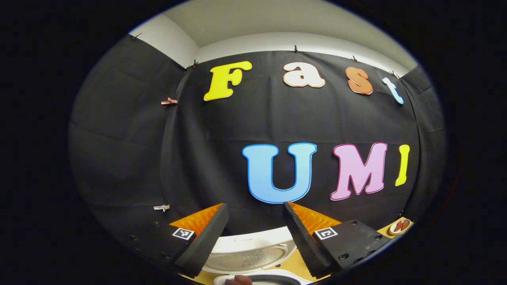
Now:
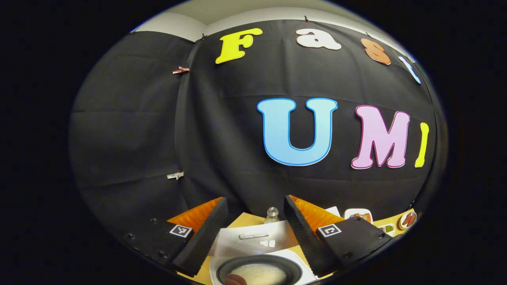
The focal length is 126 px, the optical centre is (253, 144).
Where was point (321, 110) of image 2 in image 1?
[301, 154]
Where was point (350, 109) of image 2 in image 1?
[328, 149]
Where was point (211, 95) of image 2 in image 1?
[197, 134]
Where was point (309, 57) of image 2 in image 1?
[293, 98]
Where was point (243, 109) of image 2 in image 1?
[228, 152]
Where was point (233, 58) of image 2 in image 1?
[221, 97]
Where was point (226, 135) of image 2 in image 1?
[212, 175]
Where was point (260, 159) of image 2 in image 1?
[245, 198]
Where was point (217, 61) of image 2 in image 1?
[205, 97]
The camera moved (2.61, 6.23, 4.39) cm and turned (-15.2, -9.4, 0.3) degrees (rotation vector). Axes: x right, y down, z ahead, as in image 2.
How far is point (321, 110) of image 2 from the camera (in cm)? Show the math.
In image 1: (301, 154)
Lens distortion: too large to triangulate
Depth by eye: about 42.7 cm
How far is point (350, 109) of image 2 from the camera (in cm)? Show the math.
In image 1: (328, 149)
Lens distortion: too large to triangulate
Depth by eye: about 37.7 cm
